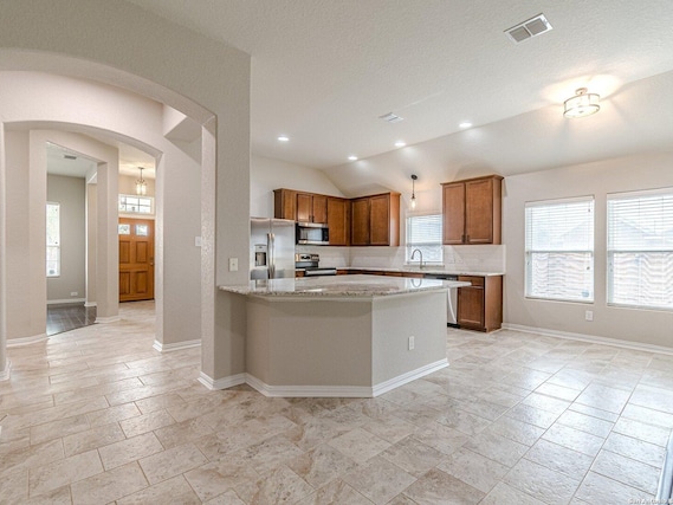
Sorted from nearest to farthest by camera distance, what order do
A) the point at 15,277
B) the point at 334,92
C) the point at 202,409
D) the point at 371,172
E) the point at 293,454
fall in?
the point at 293,454
the point at 202,409
the point at 334,92
the point at 15,277
the point at 371,172

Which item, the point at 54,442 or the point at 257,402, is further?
the point at 257,402

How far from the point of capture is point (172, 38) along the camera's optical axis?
2.82m

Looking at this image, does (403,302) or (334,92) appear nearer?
(403,302)

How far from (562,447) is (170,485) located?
2.33 metres

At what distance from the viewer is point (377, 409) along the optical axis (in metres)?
2.73

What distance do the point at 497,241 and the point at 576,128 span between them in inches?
77.1

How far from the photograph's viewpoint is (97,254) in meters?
6.47

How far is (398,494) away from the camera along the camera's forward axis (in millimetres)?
1761

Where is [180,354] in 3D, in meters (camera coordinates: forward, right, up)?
(4.29, -1.87, -1.23)

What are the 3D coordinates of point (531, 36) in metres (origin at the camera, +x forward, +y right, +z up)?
(2.73, 1.57, 1.73)

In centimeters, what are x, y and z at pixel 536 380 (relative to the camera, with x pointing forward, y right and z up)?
(333, 196, -125)

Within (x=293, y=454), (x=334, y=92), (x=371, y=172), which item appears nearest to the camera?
(x=293, y=454)

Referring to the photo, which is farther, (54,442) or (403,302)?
(403,302)

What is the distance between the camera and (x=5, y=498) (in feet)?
5.89

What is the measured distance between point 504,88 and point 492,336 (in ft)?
11.1

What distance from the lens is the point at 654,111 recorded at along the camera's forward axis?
3.69 meters

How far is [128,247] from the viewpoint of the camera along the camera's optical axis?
8.92 m

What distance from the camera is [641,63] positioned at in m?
3.06

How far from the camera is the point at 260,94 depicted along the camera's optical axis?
4004 millimetres

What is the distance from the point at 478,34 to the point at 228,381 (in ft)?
12.0

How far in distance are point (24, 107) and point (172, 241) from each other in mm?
1877

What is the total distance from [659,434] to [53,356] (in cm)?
582
